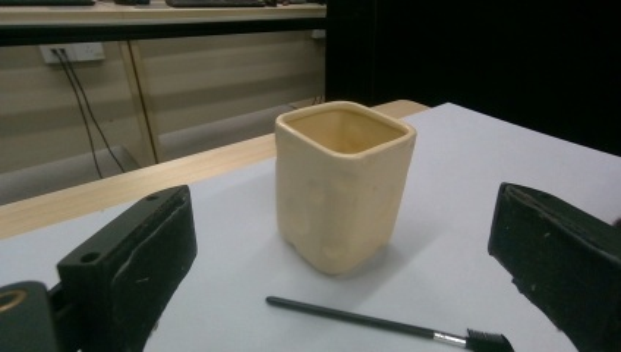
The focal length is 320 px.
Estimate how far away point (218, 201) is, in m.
0.319
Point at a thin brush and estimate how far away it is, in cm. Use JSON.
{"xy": [381, 323], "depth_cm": 21.3}
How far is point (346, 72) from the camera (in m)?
1.425
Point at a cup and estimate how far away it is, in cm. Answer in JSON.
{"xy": [341, 184], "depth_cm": 19.6}
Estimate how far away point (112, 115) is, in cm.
120.4
